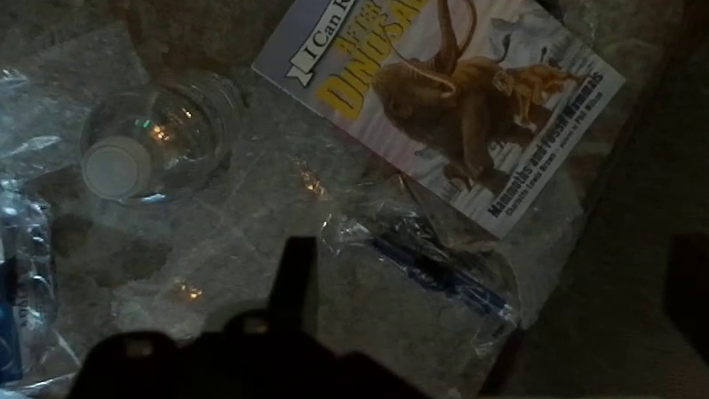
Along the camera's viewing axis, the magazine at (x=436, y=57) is 0.449m out.
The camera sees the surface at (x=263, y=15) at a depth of 0.461m.
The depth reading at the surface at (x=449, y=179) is 0.482m.
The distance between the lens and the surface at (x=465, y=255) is 0.488m.
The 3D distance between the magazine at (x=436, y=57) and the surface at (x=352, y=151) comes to 0.091m.
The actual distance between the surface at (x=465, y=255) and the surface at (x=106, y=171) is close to 0.279m.
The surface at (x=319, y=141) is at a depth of 0.469m.
